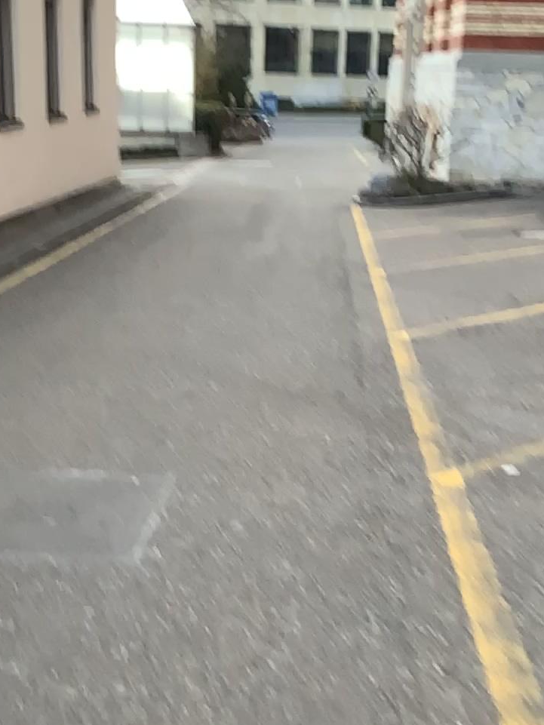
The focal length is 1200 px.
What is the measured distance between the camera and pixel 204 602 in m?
3.80

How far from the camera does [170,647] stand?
349 cm

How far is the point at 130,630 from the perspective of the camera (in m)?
3.60

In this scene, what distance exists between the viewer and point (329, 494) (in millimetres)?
4767

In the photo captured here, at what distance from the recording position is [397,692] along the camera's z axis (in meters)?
3.22

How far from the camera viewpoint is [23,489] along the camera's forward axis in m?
4.86
